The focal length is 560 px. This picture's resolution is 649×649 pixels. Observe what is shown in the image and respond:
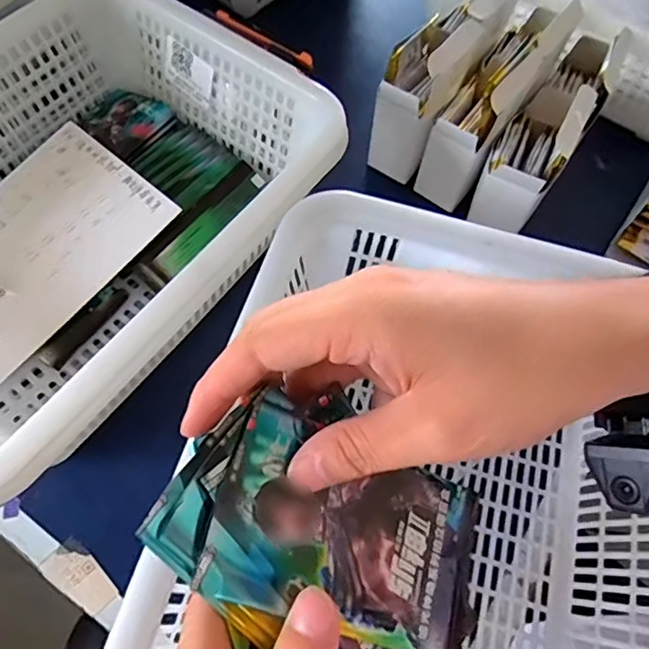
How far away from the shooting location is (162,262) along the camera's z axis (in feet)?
1.389

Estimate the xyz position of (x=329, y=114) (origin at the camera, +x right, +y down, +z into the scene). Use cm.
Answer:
(0.4, -15.0, 39.2)

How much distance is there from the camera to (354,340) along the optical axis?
18.8 centimetres

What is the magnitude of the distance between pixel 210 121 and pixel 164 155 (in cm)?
5.0

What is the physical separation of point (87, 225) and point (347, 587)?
1.105 feet

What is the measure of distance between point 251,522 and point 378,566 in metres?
0.059

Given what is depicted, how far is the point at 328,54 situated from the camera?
636 millimetres

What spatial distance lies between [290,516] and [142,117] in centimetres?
38.7

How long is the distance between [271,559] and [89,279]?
29.0 cm

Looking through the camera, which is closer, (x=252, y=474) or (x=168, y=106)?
(x=252, y=474)

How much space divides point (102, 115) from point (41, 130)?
0.052m

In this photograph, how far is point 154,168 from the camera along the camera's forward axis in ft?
1.498

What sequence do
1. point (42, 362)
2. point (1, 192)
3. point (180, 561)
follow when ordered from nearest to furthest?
point (180, 561), point (42, 362), point (1, 192)

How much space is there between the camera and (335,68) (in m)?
0.609

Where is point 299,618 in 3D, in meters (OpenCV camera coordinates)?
(-0.009, 0.102, 0.196)

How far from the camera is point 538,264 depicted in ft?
1.150

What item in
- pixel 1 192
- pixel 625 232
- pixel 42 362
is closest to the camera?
pixel 42 362

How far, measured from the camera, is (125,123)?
470 millimetres

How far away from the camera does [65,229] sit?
0.427 m

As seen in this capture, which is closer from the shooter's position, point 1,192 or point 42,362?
point 42,362

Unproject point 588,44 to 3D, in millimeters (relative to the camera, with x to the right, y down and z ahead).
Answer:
(220, -233, 456)

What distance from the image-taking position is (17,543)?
0.368 m
